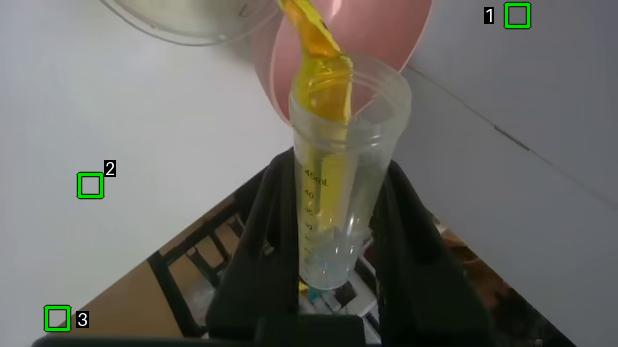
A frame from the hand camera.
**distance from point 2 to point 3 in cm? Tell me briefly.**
I'd say 20.3 centimeters.

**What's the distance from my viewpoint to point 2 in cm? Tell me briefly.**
Roughly 24.8 centimeters.

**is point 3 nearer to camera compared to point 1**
No.

